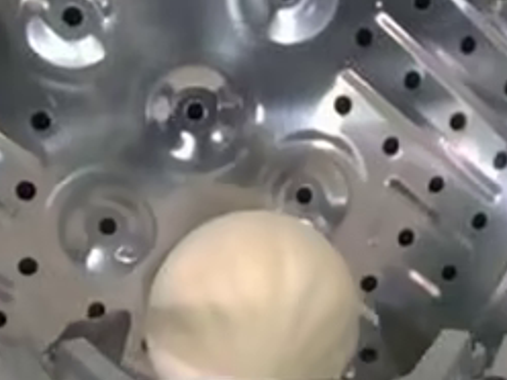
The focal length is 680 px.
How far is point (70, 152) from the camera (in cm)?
23.3
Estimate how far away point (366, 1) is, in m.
0.238
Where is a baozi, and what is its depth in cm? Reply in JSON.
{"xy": [250, 303], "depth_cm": 24.1}
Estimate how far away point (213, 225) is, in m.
0.251
